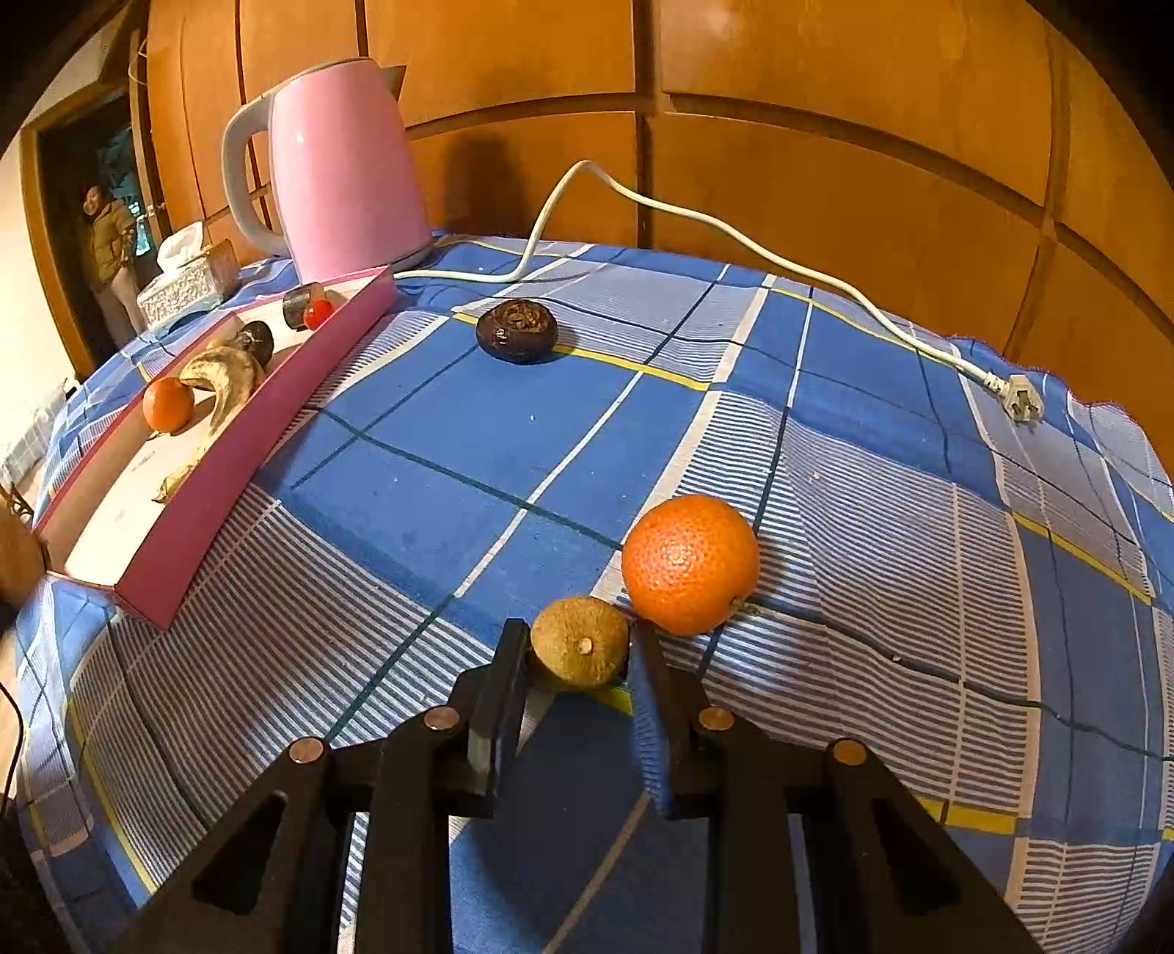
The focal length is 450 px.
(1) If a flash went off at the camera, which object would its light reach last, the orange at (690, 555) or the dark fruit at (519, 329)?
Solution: the dark fruit
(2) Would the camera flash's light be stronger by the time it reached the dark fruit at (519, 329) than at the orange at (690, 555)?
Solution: no
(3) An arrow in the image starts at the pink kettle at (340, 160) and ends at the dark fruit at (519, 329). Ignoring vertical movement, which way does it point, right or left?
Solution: right
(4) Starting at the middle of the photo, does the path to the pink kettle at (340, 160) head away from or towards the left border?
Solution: towards
